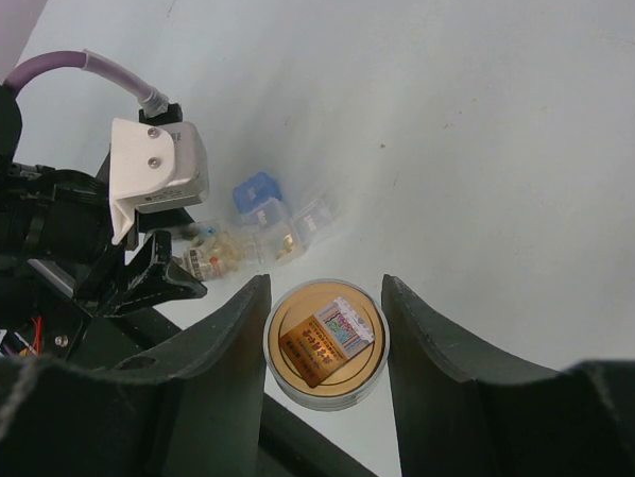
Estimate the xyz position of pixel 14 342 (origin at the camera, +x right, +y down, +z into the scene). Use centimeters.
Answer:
(-37.0, 12.7, 51.4)

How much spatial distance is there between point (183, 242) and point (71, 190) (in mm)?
98

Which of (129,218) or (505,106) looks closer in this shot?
(129,218)

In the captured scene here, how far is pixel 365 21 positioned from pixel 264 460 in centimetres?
41.8

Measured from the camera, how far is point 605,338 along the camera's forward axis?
0.924 feet

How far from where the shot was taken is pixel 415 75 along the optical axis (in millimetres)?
368

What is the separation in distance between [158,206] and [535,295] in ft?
0.880

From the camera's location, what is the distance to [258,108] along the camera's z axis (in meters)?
0.431

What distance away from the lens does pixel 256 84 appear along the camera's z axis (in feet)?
1.433

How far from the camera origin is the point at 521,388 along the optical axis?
0.140ft

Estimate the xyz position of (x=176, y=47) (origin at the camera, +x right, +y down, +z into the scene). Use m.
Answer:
(-0.167, -0.227, 0.492)

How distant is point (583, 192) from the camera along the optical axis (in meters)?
0.300

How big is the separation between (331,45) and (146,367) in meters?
0.402

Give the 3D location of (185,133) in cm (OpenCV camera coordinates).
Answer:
(-7.2, -5.8, 22.9)

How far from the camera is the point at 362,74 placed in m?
0.389

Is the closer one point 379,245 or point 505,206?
point 505,206

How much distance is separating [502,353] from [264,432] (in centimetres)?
34.5

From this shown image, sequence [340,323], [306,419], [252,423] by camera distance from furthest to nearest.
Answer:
[306,419] → [340,323] → [252,423]

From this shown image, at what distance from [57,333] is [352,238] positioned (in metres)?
0.371

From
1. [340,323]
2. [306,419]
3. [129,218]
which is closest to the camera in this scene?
[340,323]

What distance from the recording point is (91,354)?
466 millimetres

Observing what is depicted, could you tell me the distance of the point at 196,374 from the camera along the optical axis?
0.217 ft

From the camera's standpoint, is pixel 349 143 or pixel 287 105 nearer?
pixel 349 143
